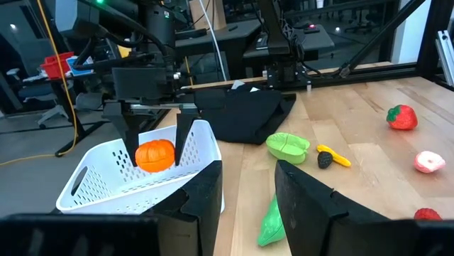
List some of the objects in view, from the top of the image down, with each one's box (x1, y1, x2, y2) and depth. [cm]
- office chair: [345, 5, 384, 35]; 330.3 cm
- office chair: [7, 38, 73, 129]; 331.8 cm
- red plastic bin: [40, 52, 74, 80]; 206.4 cm
- black cloth: [201, 85, 296, 144]; 52.3 cm
- red strawberry: [387, 105, 418, 130]; 40.1 cm
- white plastic basket: [56, 120, 221, 214]; 36.8 cm
- black berry: [317, 151, 333, 169]; 35.9 cm
- pink white fruit: [414, 151, 446, 174]; 30.9 cm
- red strawberry: [414, 208, 442, 220]; 24.2 cm

